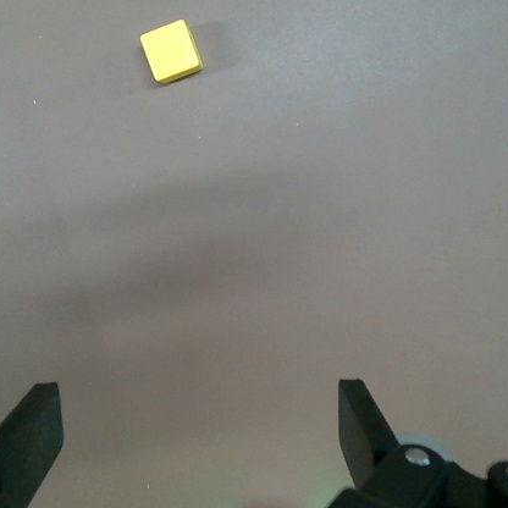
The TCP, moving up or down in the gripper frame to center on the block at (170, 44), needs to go 7.9 inches up.
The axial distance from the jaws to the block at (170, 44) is 14.0 inches.
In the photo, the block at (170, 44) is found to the left of the gripper.
